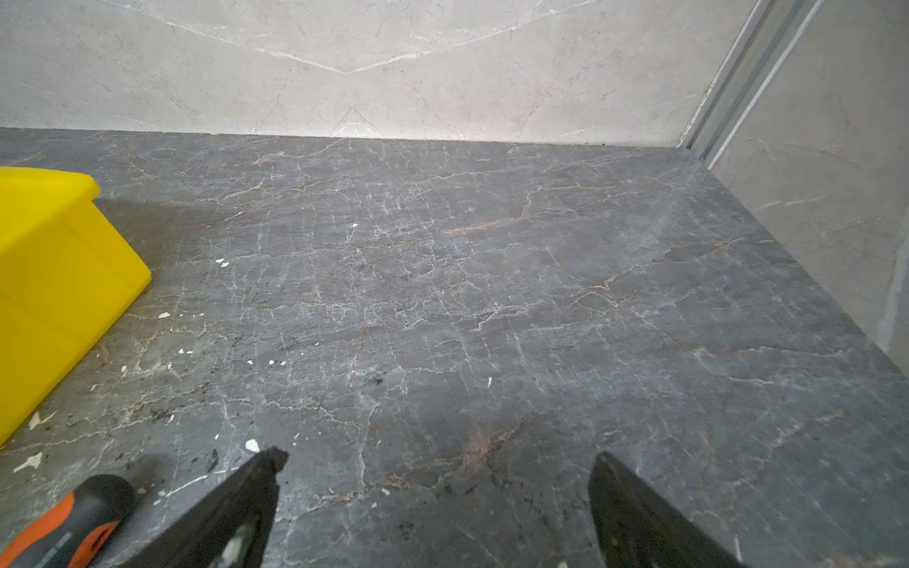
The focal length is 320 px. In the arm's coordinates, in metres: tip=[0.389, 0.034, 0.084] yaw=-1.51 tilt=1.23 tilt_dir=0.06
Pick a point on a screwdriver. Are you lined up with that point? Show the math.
Screwdriver: at (64, 539)
Where the gripper would land if it went straight down: (433, 516)
Offset right in the picture ≈ -0.145 m
Offset up in the picture ≈ -0.010 m
Picture right, in the arm's axes = (cos(yaw), sin(yaw)) = (cos(-1.51), sin(-1.51)) = (0.061, -0.998)
Picture up, in the arm's axes = (-sin(yaw), cos(yaw)) = (0.998, 0.061)
Move = offset right × picture right + offset up × picture up = -0.145 × (0.061, -0.998) + (-0.010) × (0.998, 0.061) = (-0.019, 0.144) m
Goal = tip + move = (0.389, 0.034) + (-0.019, 0.144) = (0.370, 0.178) m
Length of the move = √((-0.019)² + 0.144²) = 0.145 m
Lined up (within 0.02 m)? 0.145 ≥ 0.02, so no
